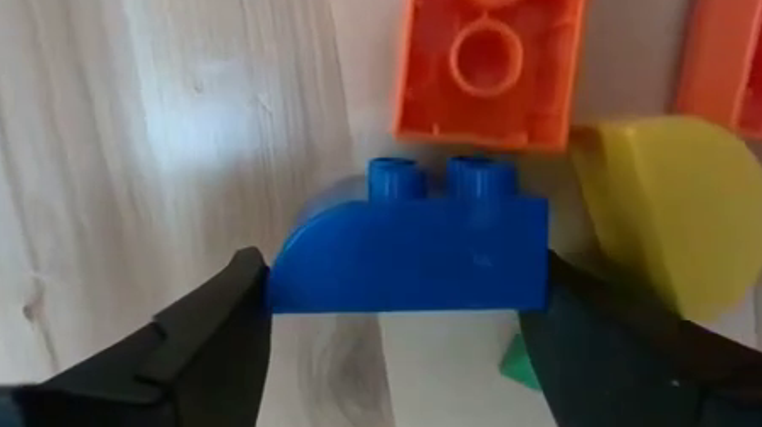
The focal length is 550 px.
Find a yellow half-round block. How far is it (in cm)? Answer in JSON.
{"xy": [671, 175], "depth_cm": 9.2}
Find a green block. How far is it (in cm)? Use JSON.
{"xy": [513, 366], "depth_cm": 12.5}
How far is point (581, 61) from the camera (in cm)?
11.8
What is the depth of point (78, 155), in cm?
12.0
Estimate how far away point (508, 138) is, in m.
0.10
